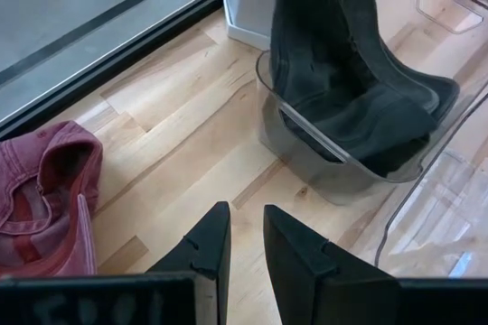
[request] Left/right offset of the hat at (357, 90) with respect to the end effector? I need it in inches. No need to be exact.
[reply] Roughly 6 in right for the hat at (357, 90).
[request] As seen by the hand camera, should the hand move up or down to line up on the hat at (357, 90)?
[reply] Shift up, then it points at the hat at (357, 90).
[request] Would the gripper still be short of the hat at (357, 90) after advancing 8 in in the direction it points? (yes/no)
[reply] Yes
